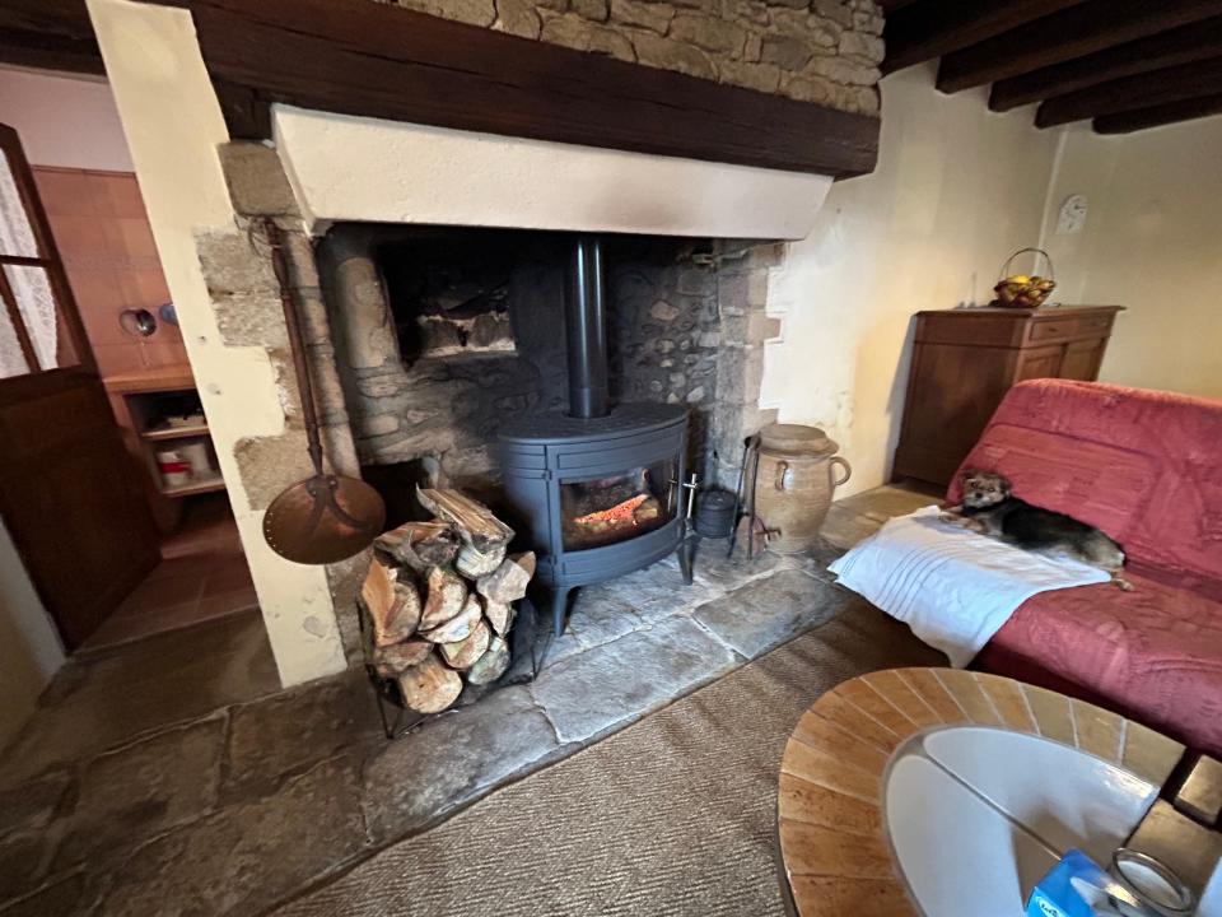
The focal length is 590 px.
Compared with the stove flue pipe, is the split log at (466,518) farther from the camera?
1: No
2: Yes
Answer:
1: No
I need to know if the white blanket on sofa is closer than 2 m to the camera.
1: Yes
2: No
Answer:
1: Yes
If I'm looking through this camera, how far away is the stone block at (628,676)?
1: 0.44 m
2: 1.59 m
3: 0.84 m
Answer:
2: 1.59 m
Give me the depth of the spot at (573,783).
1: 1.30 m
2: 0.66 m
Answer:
1: 1.30 m
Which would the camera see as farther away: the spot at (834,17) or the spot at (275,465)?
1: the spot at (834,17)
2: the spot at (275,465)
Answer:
1: the spot at (834,17)
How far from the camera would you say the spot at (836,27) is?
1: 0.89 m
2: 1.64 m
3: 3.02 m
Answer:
2: 1.64 m
